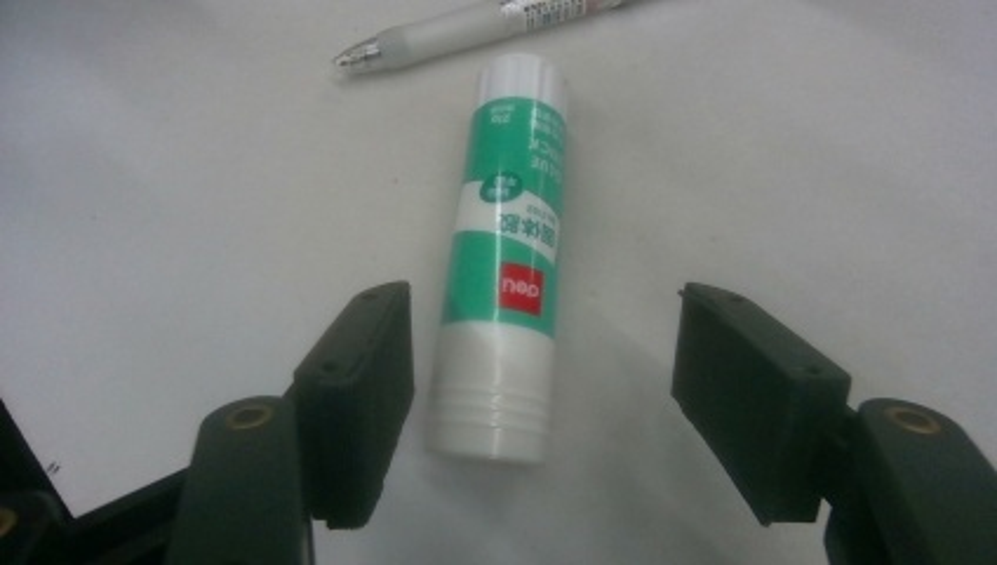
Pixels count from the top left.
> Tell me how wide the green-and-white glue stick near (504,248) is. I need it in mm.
~22 mm
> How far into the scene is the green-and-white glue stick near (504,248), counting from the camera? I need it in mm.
~106 mm
